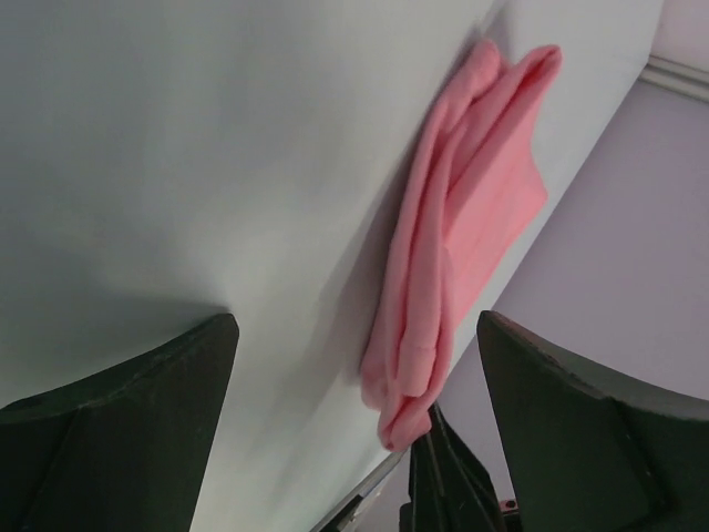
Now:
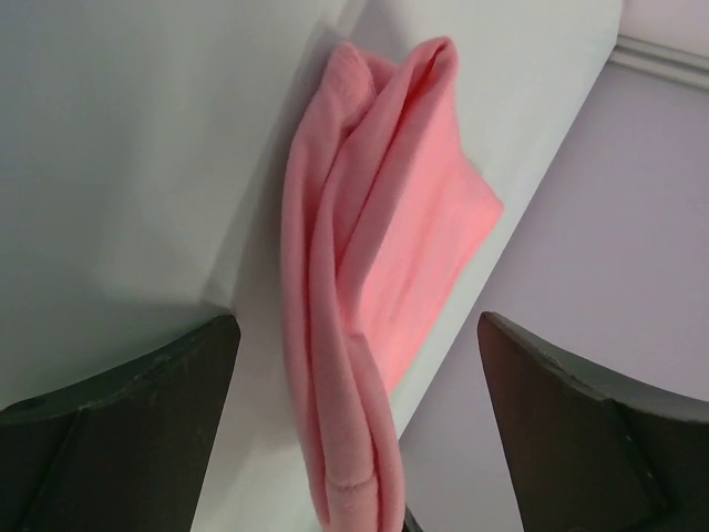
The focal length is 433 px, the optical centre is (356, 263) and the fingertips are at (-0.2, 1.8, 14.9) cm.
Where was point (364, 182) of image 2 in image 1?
[477, 140]
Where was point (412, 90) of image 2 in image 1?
[525, 76]
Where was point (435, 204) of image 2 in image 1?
[509, 173]
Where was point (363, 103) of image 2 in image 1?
[490, 82]
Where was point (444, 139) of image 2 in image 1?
[531, 122]
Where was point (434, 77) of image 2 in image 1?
[542, 73]
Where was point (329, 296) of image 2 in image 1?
[438, 210]
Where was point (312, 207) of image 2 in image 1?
[440, 148]
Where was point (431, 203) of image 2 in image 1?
[508, 171]
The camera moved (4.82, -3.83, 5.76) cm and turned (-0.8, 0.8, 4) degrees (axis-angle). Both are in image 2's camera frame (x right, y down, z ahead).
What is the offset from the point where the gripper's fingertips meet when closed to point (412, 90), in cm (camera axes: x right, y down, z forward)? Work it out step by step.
Same point in image 1: (525, 76)
Lens distortion: small
With the camera's turn undone = (525, 76) rotated by (0.8, -0.8, -4) degrees = (505, 59)
Disparity in x = 505 − 412 = 93 px
Pixels from centre = 505 − 356 = 149 px
Depth = (focal length × move right − pixels from centre × move ahead) ÷ disparity = (433 × 4.82 − 149 × 5.76) ÷ 93 = (2087.06 − 858.24) ÷ 93 = 1228.82 ÷ 93 = 13.2 cm
Right of the camera = (x − centre x) × depth ÷ focal length = (412 − 356) × 13.2 ÷ 433 = 1.7 cm
Down from the camera = (y − centre y) × depth ÷ focal length = (90 − 263) × 13.2 ÷ 433 = -5.3 cm
Offset = (right, down, depth) − fingertips = (1.7, -5.3, 13.2) − (-0.2, 1.8, 14.9) = (1.9, -7.1, -1.7) cm
Is that point where the fingertips would close? no
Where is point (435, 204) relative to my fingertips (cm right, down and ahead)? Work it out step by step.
Same point in image 1: (509, 173)
Lens distortion: small
With the camera's turn undone = (509, 173) rotated by (0.8, -0.8, -4) degrees = (496, 157)
Disparity in x = 496 − 435 = 61 px
Pixels from centre = 496 − 356 = 140 px
Depth = (focal length × move right − pixels from centre × move ahead) ÷ disparity = (433 × 4.82 − 140 × 5.76) ÷ 61 = (2087.06 − 806.4) ÷ 61 = 1280.66 ÷ 61 = 21.0 cm
Right of the camera = (x − centre x) × depth ÷ focal length = (435 − 356) × 21.0 ÷ 433 = 3.8 cm
Down from the camera = (y − centre y) × depth ÷ focal length = (204 − 263) × 21.0 ÷ 433 = -2.9 cm
Offset = (right, down, depth) − fingertips = (3.8, -2.9, 21.0) − (-0.2, 1.8, 14.9) = (4.0, -4.7, 6.1) cm
Is that point where the fingertips would close? no
